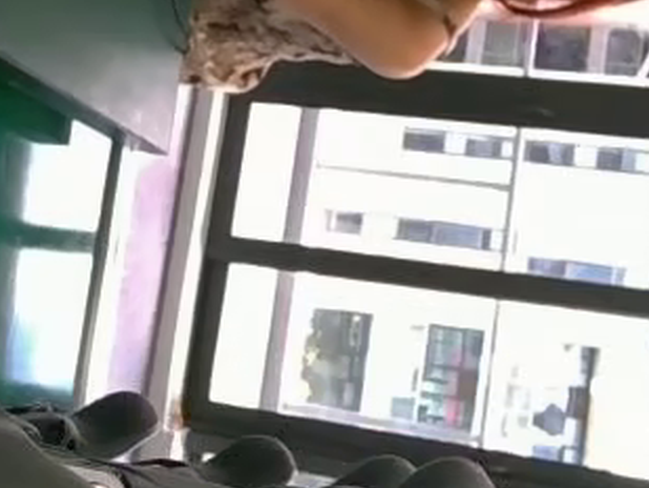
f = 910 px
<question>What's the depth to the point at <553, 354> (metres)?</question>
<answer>From the lens, the point at <553, 354> is about 2.236 m away.</answer>
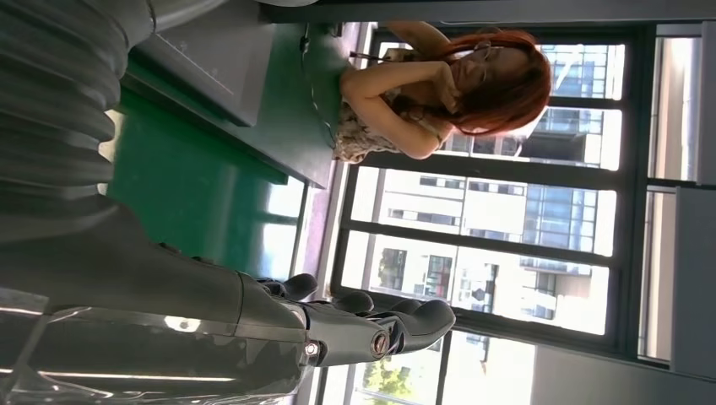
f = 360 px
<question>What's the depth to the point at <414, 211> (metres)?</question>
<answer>From the lens, the point at <414, 211> is about 2.338 m away.</answer>
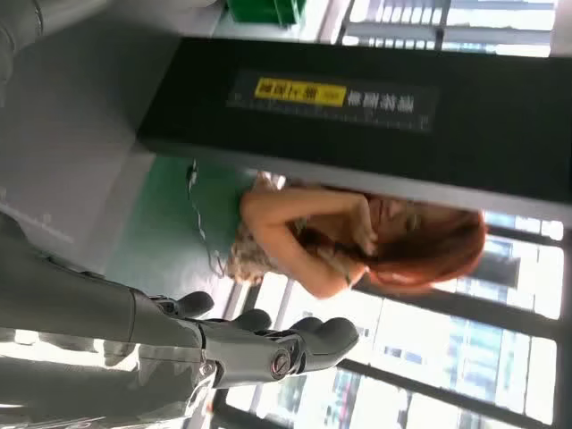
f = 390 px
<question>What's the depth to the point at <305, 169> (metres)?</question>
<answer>From the lens, the point at <305, 169> is about 0.331 m away.</answer>
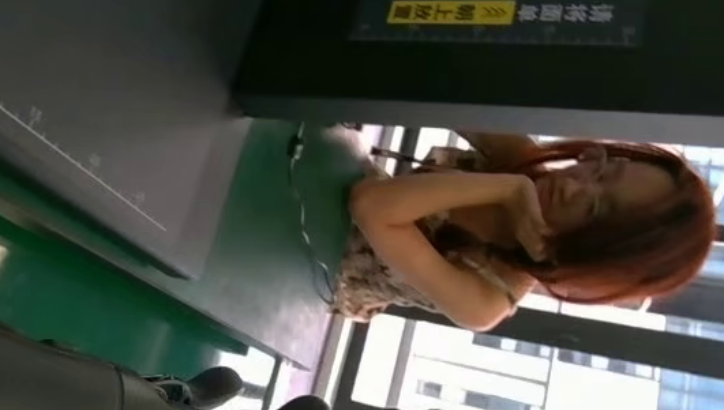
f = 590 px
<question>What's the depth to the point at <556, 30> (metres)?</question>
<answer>From the lens, the point at <556, 30> is about 0.382 m away.</answer>
